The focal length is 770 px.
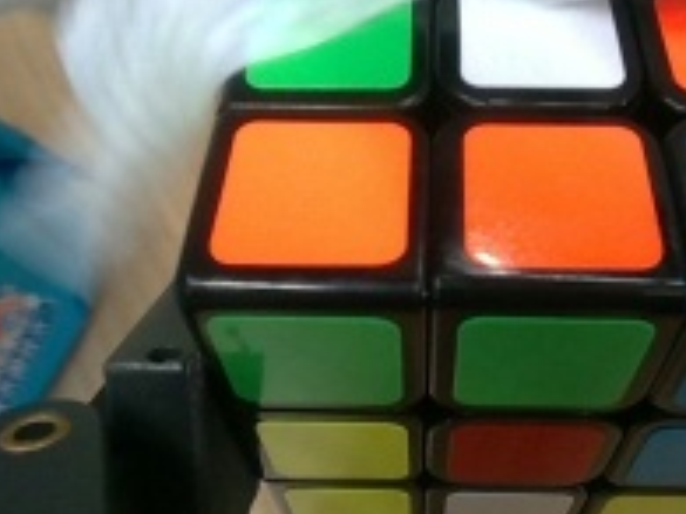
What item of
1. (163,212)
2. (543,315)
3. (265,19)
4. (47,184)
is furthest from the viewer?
(163,212)

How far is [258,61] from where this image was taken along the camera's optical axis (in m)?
0.075

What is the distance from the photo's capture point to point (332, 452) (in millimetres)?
82

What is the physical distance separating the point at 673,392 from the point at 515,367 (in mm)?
16

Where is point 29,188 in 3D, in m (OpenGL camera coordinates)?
(-0.055, 0.012, -0.141)

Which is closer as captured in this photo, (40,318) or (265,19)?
(265,19)

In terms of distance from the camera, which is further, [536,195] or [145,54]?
[145,54]

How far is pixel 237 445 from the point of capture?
3.19 inches

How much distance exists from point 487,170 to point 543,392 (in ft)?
0.069

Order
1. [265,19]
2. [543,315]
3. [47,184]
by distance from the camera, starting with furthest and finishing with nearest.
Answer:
[47,184] → [265,19] → [543,315]

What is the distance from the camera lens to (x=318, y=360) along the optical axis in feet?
0.221

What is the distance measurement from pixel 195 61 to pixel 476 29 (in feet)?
0.119

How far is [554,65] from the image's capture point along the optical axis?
6.9 centimetres

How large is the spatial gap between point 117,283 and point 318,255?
117mm

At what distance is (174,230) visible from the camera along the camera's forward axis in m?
0.176

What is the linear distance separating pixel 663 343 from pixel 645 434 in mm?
17

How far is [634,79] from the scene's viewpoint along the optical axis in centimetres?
6.8

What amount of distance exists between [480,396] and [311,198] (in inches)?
0.95

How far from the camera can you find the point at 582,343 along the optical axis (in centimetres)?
6.2

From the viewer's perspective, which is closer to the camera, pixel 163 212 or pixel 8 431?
pixel 8 431

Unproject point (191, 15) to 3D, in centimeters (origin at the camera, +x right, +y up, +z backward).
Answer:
(-1.7, 2.8, -9.2)

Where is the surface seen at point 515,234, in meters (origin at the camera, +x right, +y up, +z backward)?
(0.014, 0.002, -0.061)

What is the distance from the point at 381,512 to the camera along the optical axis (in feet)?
0.310
